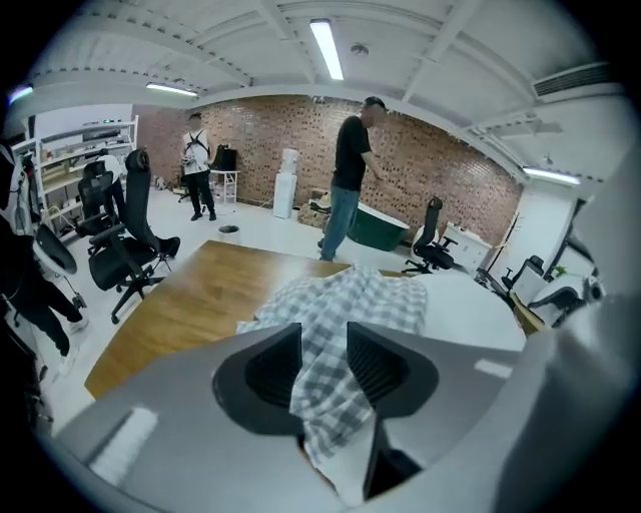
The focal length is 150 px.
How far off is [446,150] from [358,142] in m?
2.863

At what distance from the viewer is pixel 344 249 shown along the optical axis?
239.5 centimetres

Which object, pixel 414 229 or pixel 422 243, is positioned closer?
pixel 422 243

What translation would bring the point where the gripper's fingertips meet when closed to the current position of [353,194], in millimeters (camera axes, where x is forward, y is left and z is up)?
(1231, -240, 589)

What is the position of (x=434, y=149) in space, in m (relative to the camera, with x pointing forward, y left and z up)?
(2.381, -2.237, 2.136)

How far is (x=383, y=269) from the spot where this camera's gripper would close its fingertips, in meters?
2.198

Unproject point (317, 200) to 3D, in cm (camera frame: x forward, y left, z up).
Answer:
(278.2, 15.5, 98.3)

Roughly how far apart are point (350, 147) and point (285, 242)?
151.6cm

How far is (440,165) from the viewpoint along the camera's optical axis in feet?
8.164

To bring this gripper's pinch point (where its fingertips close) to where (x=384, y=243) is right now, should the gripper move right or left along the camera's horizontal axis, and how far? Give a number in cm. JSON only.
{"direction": "right", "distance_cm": 105.7}

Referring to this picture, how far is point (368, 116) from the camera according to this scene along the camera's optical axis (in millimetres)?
1058

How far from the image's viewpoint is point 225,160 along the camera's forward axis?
2832mm

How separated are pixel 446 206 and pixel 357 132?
2.988 meters

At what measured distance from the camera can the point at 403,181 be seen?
2762 mm

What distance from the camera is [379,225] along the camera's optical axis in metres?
2.503

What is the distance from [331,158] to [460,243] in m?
3.324

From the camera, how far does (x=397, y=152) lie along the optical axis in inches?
100.41

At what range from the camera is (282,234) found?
2.395 metres

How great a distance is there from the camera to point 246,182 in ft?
10.736

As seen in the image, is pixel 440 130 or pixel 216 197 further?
pixel 216 197

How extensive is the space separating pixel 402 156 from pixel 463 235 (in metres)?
2.131

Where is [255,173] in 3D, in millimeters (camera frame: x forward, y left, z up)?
(3151, 1656, 1861)

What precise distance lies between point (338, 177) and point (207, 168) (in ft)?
7.401

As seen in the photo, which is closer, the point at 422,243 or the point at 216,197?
the point at 422,243
